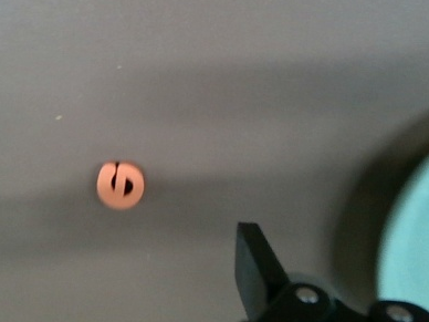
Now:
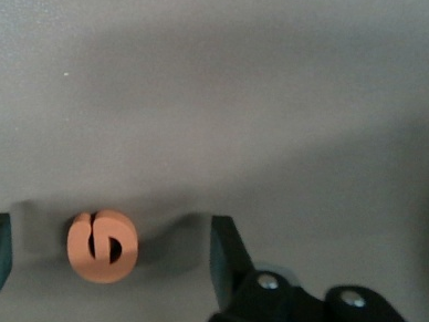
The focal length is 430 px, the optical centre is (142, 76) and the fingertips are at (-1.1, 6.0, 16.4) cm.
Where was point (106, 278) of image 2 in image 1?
[119, 204]
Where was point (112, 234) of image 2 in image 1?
[128, 177]
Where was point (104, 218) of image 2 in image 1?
[125, 167]
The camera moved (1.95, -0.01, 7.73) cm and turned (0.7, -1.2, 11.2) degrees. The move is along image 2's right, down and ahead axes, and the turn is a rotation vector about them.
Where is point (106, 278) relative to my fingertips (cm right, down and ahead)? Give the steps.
In image 1: (119, 204)
Lens distortion: small
Corrected for the turn = (119, 204) rotated by (-0.7, 1.2, -11.2) degrees = (154, 211)
Shift in y = 211 - 278 = -67 px
Pixels from centre = 211 - 76 = 135 px
Depth = (focal length * move down - pixels from centre * move ahead) / shift = (430 * (-0.01) - 135 * 7.73) / (-67) = (-4.3 - 1043.55) / (-67) = -1047.85 / (-67) = 15.6 cm
Right of the camera = (x - centre x) * depth / focal length = (106 - 142) * 15.6 / 430 = -1.3 cm
Down from the camera = (y - centre y) * depth / focal length = (278 - 76) * 15.6 / 430 = 7.3 cm
From the fingertips = (right, down, depth) - fingertips = (-1.3, 7.3, 15.6) - (-1.1, 6.0, 16.4) = (-0.2, 1.3, -0.8) cm
Is that point where the fingertips would close? maybe
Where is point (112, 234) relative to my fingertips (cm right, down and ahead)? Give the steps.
In image 1: (128, 177)
Lens distortion: small
Corrected for the turn = (128, 177) rotated by (-0.7, 1.2, -11.2) degrees = (157, 182)
Shift in y = 182 - 234 = -52 px
Pixels from centre = 182 - 76 = 106 px
Depth = (focal length * move down - pixels from centre * move ahead) / shift = (430 * (-0.01) - 106 * 7.73) / (-52) = (-4.3 - 819.38) / (-52) = -823.68 / (-52) = 15.8 cm
Right of the camera = (x - centre x) * depth / focal length = (112 - 142) * 15.8 / 430 = -1.1 cm
Down from the camera = (y - centre y) * depth / focal length = (234 - 76) * 15.8 / 430 = 5.8 cm
From the fingertips = (right, down, depth) - fingertips = (-1.1, 5.8, 15.8) - (-1.1, 6.0, 16.4) = (0.0, -0.2, -0.6) cm
Is that point where the fingertips would close? yes
